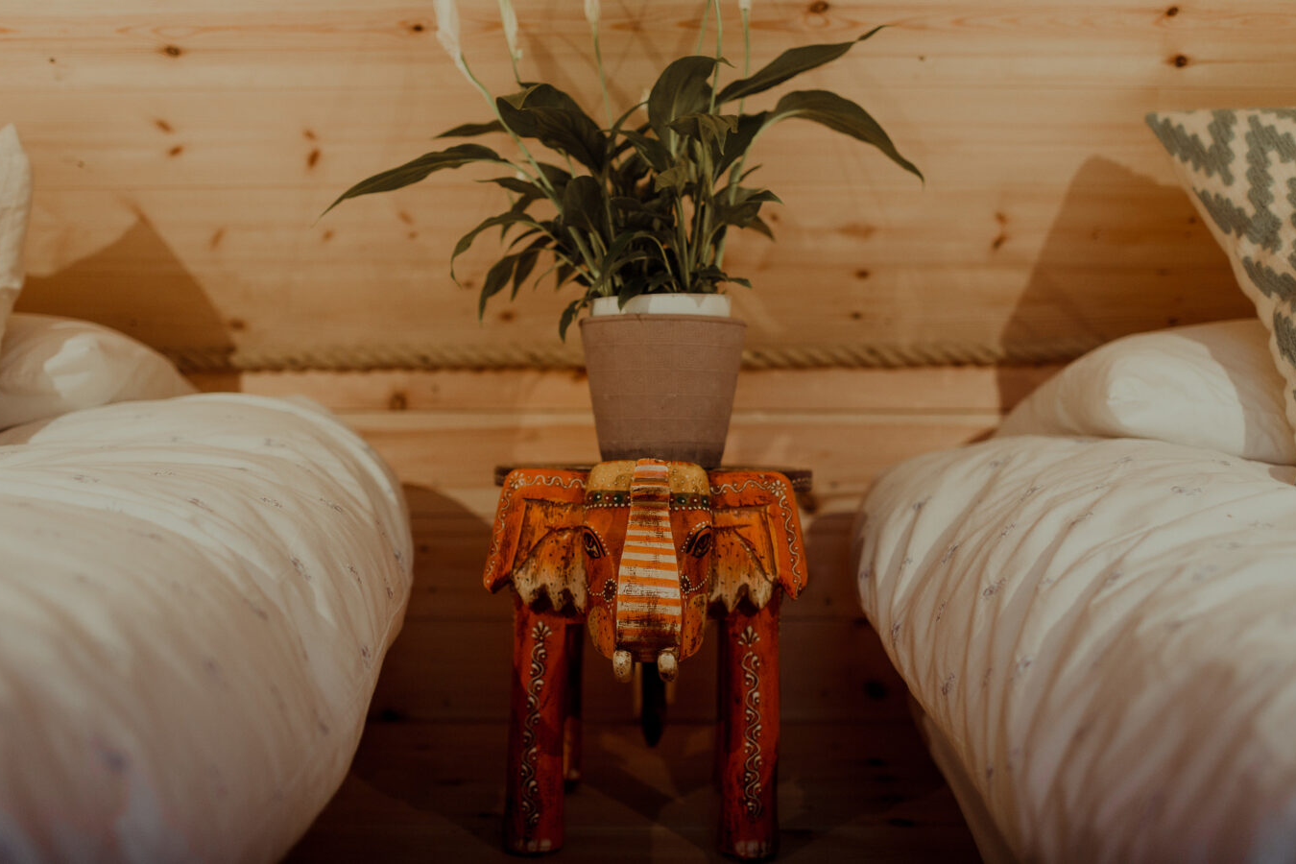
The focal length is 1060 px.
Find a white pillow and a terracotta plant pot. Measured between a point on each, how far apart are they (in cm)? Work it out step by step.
White pillow: at (1170, 393), depth ≈ 116.7 cm
Terracotta plant pot: at (662, 385), depth ≈ 116.3 cm
Offset in the image plane ≈ 55.8 cm
Depth offset = 116.7 - 116.3 = 0.4 cm
Straight-line distance = √(offset in the image plane² + depth offset²) = √(55.8² + 0.4²) = 55.8 cm
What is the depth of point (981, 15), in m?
1.438
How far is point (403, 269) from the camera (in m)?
1.570
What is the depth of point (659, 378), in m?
1.162
